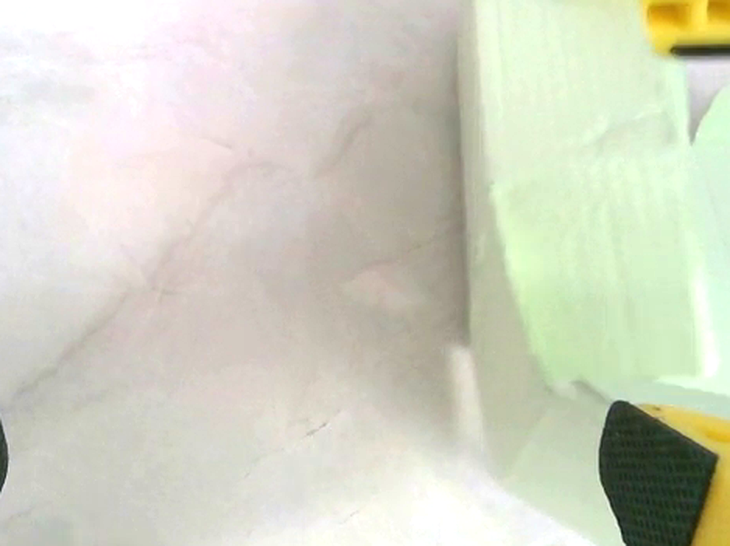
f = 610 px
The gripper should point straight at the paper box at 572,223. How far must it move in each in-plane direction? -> About 5.9 cm to the right and 1.1 cm up.
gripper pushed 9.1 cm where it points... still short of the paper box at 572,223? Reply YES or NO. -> NO
